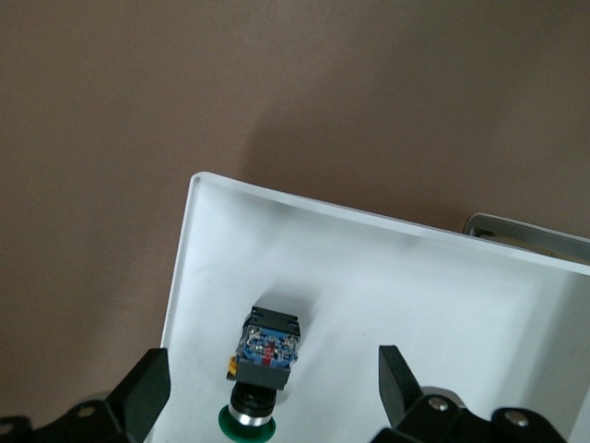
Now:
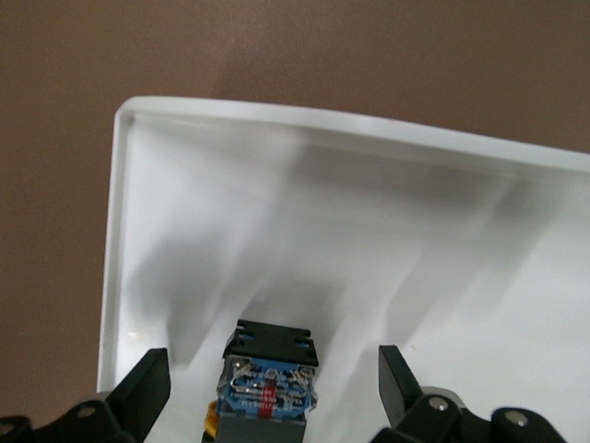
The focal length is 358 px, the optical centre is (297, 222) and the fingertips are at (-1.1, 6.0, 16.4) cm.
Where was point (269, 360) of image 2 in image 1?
[271, 330]
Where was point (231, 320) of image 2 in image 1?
[249, 305]
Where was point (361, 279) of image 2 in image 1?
[333, 287]
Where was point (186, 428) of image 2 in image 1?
[212, 374]
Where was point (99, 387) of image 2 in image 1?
[162, 342]
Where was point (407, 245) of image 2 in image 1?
[364, 268]
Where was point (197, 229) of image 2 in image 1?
[234, 250]
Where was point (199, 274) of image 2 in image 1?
[232, 277]
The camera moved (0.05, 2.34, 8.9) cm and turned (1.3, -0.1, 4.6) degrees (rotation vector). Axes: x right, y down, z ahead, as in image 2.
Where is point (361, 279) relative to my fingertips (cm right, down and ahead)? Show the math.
Match in image 1: (333, 287)
Lens distortion: small
Without the rotation = (333, 287) rotated by (-1.3, 0.1, -4.6) degrees = (339, 292)
Disparity in x = 339 - 361 = -22 px
Pixels from centre = 339 - 297 = 42 px
Depth = (focal length · move right - pixels from centre · move ahead) / disparity = (358 · 0.05 - 42 · 8.9) / (-22) = (17.9 - 373.8) / (-22) = -355.9 / (-22) = 16.2 cm
Right of the camera = (x - centre x) · depth / focal length = (361 - 297) · 16.2 / 358 = 2.9 cm
Down from the camera = (y - centre y) · depth / focal length = (279 - 222) · 16.2 / 358 = 2.6 cm
From the fingertips = (right, down, depth) - fingertips = (2.9, 2.6, 16.2) - (-1.1, 6.0, 16.4) = (4.0, -3.4, -0.2) cm
Between the fingers? no
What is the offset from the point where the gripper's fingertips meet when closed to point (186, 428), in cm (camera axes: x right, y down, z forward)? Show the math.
Match in image 1: (212, 374)
Lens distortion: small
Without the rotation = (212, 374) rotated by (-1.3, 0.1, -4.6) degrees = (225, 390)
Disparity in x = 225 - 186 = 39 px
Pixels from centre = 225 - 297 = -72 px
Depth = (focal length · move right - pixels from centre · move ahead) / disparity = (358 · 0.05 - (-72) · 8.9) / 39 = (17.9 - (-640.8)) / 39 = 658.7 / 39 = 16.9 cm
Right of the camera = (x - centre x) · depth / focal length = (186 - 297) · 16.9 / 358 = -5.2 cm
Down from the camera = (y - centre y) · depth / focal length = (428 - 222) · 16.9 / 358 = 9.7 cm
From the fingertips = (right, down, depth) - fingertips = (-5.2, 9.7, 16.9) - (-1.1, 6.0, 16.4) = (-4.1, 3.7, 0.5) cm
Between the fingers? no
